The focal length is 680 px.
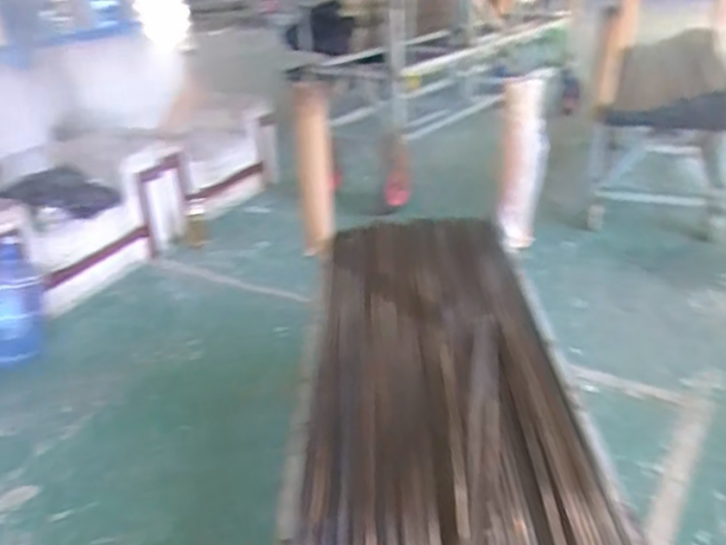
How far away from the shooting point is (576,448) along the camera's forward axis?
1172mm

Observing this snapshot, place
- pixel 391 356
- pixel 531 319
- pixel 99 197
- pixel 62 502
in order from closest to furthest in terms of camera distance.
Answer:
1. pixel 531 319
2. pixel 391 356
3. pixel 62 502
4. pixel 99 197

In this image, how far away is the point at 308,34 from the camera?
2600 millimetres

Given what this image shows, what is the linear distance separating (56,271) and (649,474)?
2.15 meters

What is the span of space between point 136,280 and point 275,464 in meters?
1.02

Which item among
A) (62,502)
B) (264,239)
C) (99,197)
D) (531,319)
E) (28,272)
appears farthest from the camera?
(264,239)

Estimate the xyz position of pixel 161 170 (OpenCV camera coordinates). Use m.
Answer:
(-0.763, -0.384, 2.586)

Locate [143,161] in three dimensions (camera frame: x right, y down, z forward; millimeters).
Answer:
(-801, -406, 2499)

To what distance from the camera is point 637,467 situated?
1.82 meters

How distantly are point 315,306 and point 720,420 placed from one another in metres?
1.28

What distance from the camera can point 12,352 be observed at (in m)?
2.39

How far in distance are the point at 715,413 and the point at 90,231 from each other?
2229 mm

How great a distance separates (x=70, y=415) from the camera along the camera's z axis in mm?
2130

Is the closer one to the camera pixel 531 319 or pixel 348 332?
pixel 531 319

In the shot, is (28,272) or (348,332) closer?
(348,332)

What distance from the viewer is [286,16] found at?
2.34 m

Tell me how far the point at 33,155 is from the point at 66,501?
1065 mm

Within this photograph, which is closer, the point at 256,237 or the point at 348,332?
the point at 348,332

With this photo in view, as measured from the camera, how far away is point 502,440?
46.96 inches

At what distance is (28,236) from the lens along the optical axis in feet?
8.23

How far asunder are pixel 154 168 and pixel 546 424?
1.85 meters

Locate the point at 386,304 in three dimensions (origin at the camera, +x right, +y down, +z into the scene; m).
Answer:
(0.063, 0.086, 1.818)

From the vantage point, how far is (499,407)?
1243 mm
